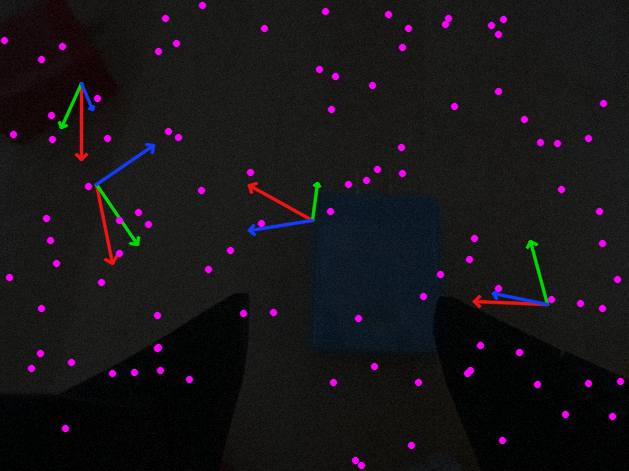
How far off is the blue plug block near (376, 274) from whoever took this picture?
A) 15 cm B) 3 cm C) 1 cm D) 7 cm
A
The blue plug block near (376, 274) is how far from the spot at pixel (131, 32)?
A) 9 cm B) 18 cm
B
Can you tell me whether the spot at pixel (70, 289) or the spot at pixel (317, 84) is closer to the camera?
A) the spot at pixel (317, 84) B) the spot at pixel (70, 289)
B
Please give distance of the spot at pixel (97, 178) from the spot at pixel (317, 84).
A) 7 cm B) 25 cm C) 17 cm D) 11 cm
D
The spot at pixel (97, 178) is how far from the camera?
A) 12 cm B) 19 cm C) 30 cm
B
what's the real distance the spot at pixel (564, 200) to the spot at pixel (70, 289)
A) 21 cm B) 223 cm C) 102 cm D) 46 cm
A
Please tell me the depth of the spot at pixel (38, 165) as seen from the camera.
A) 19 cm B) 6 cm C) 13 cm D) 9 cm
A
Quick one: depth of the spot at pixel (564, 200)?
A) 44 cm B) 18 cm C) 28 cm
B
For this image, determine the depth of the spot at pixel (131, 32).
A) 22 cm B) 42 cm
A
